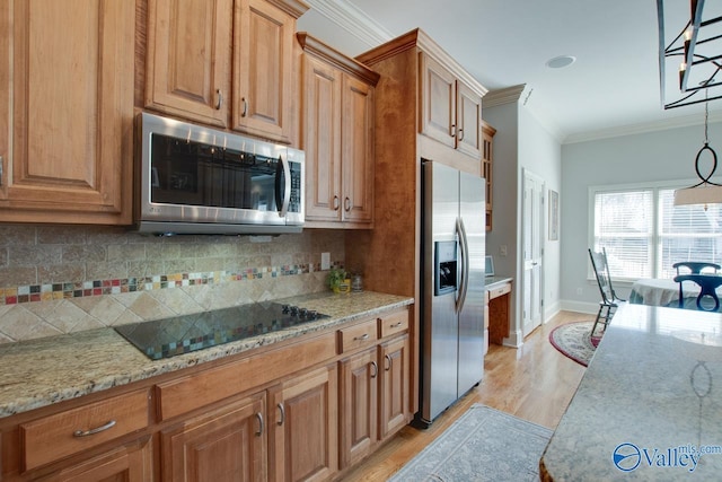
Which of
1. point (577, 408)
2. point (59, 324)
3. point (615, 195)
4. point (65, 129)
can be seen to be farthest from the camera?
point (615, 195)

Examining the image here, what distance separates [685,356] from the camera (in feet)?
3.60

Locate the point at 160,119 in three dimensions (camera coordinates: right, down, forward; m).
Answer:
(-0.79, -0.48, 1.37)

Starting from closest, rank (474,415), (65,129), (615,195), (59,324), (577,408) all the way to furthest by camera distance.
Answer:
(577,408), (65,129), (59,324), (474,415), (615,195)

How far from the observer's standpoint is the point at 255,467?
4.71 ft

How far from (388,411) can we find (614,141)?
19.6 ft

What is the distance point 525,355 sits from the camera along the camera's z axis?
3.89 m

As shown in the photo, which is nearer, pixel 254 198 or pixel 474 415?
pixel 254 198

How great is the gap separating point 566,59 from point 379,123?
245 cm

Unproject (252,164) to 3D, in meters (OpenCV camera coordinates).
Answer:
(-0.53, -0.37, 1.68)

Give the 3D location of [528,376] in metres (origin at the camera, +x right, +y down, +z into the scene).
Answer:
(1.59, 1.29, 3.31)

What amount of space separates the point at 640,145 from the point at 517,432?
5386mm

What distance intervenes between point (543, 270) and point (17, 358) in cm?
547

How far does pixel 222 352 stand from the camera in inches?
51.1

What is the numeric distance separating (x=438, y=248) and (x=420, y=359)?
786mm

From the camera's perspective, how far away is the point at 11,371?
108cm

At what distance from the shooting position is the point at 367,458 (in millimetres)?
2092

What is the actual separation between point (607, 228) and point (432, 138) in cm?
492

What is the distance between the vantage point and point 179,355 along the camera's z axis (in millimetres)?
1235

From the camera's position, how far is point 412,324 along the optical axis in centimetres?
232

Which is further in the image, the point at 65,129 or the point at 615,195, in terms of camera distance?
the point at 615,195

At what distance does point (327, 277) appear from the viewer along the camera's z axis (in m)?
2.56

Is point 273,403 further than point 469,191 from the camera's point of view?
No
